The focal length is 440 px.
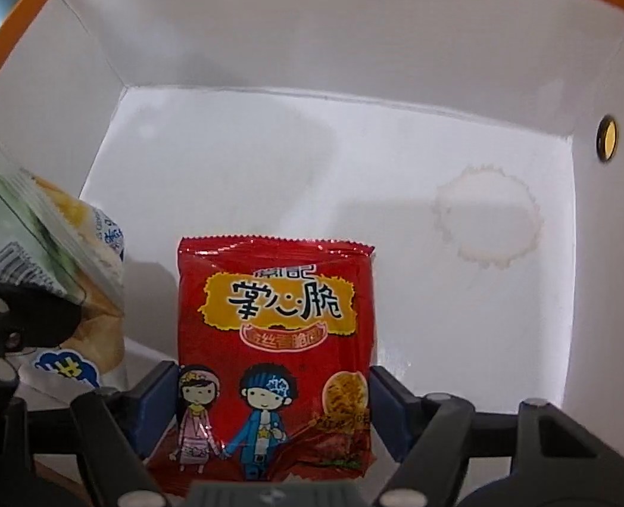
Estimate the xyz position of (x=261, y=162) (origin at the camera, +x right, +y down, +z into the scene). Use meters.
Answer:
(-0.028, -0.050, 0.245)

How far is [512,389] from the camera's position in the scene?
0.618 ft

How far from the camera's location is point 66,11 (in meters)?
0.201

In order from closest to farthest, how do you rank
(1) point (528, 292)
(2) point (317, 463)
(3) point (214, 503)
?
1. (3) point (214, 503)
2. (2) point (317, 463)
3. (1) point (528, 292)

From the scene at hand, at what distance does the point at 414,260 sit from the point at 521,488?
16.4 centimetres

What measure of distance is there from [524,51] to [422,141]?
0.256ft

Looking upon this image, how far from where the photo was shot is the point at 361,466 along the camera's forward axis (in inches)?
5.10

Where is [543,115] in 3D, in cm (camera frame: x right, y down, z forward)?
(13.0, -7.7, 21.7)

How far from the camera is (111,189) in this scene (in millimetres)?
253

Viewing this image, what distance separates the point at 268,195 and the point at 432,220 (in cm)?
8.7

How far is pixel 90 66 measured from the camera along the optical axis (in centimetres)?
23.6

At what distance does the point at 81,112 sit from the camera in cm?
23.9

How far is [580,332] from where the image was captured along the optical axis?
0.183 meters

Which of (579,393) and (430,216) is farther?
(430,216)

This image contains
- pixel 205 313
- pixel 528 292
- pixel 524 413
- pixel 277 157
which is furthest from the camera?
pixel 277 157

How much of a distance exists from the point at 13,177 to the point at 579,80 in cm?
24.6

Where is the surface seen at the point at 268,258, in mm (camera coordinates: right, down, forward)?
(-15, 2, 159)

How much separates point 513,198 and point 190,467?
0.651 ft

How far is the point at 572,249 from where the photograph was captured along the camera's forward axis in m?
0.207

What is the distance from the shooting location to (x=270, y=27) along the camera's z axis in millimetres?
209

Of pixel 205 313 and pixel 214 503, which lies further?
pixel 205 313

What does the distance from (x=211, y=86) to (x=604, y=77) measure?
22.8cm

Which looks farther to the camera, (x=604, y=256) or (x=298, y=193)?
(x=298, y=193)
